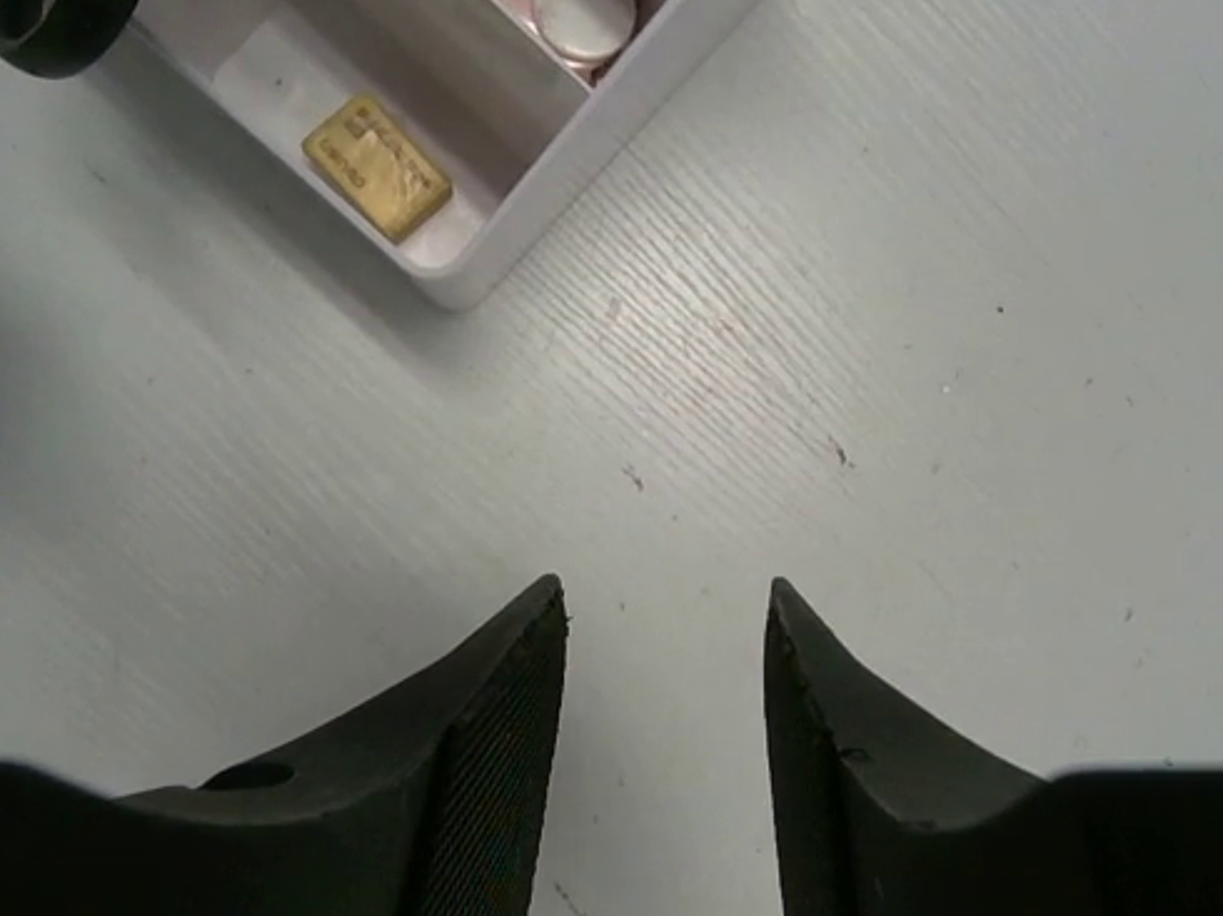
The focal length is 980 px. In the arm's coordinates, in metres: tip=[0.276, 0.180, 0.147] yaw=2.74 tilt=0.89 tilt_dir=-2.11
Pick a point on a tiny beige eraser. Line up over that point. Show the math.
Tiny beige eraser: pixel (363, 151)
Going straight down, the gripper lands at: (602, 543)
Offset right in the picture ≈ -0.064 m
Offset up in the picture ≈ 0.102 m
Picture right, in the arm's axes = (cos(yaw), sin(yaw)) = (cos(2.74), sin(2.74)) = (-0.920, 0.391)
Picture up, in the arm's axes = (-sin(yaw), cos(yaw)) = (-0.391, -0.920)
Move = offset right · picture right + offset up · picture up = -0.064 · (-0.920, 0.391) + 0.102 · (-0.391, -0.920) = (0.019, -0.119) m
New position = tip + move = (0.276, 0.180) + (0.019, -0.119) = (0.295, 0.061) m
Distance to move = √(0.019² + (-0.119)²) = 0.121 m
Lined up to begin with (within 0.02 m)? 0.121 ≥ 0.02, so no
